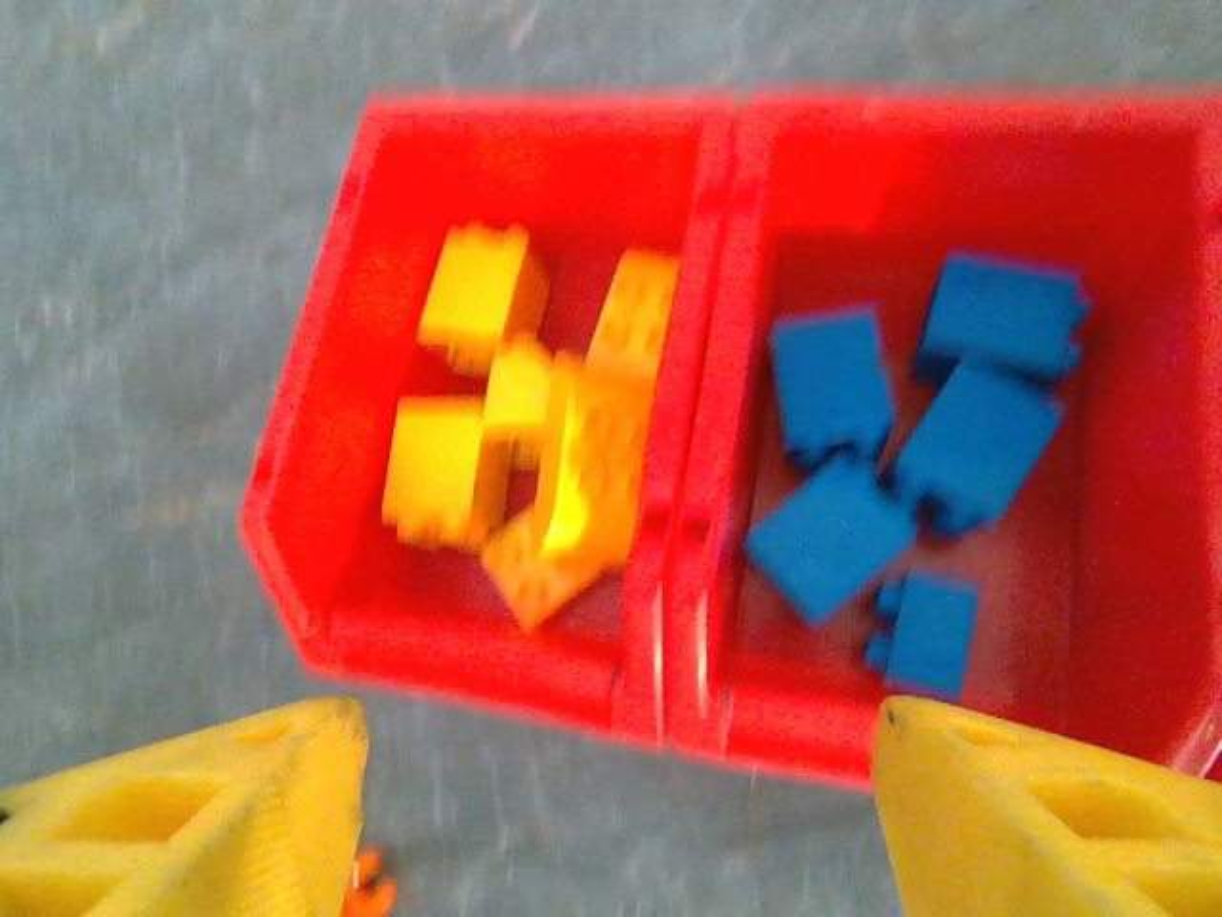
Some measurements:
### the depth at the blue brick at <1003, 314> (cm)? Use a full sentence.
From the viewpoint of this photo, the blue brick at <1003, 314> is 21.9 centimeters away.

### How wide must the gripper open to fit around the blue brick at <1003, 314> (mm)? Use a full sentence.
The breadth of the blue brick at <1003, 314> is about 40 millimeters.

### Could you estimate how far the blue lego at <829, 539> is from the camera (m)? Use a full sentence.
The blue lego at <829, 539> lies at roughly 0.211 meters from the camera.

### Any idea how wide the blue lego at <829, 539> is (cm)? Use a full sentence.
The physical width of the blue lego at <829, 539> comes out to 4.0 centimeters.

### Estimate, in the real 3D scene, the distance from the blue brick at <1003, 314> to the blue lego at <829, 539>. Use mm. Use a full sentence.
The actual distance between the blue brick at <1003, 314> and the blue lego at <829, 539> is close to 85 millimeters.

